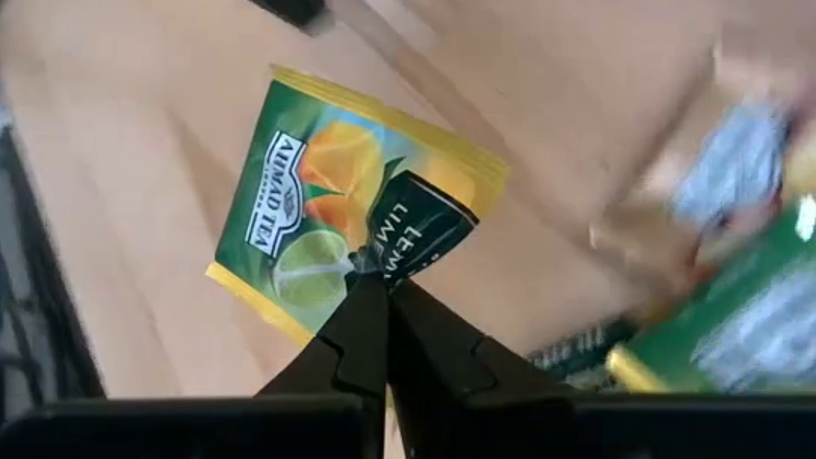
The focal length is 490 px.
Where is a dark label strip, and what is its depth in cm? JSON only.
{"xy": [414, 227], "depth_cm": 10.4}
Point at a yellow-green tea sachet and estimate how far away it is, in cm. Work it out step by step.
Position in the image: (312, 216)
Opposite edges: (295, 342), (396, 109)
Apparent size = √((396 - 295)² + (342 - 109)²) = 254 px
Real size ≈ 6.1 cm
Depth = focal length × real size / apparent size = 490 × 6.1 / 254 = 11.8 cm
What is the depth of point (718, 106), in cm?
13.0
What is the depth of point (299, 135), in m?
0.121
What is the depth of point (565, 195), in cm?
14.8
